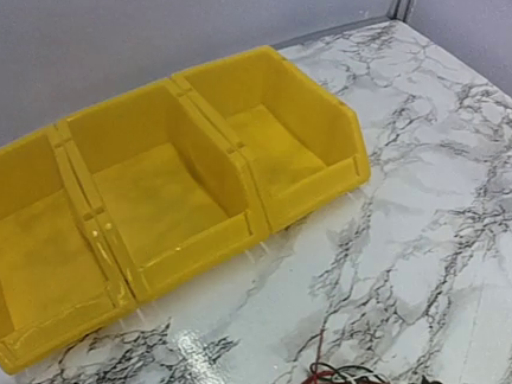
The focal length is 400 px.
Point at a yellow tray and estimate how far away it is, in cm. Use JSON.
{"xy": [167, 187], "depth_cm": 38.8}
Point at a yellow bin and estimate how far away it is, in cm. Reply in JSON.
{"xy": [296, 136], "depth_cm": 43.4}
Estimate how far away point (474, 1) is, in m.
0.552
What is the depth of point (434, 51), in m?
0.588
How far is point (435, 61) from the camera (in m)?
0.568
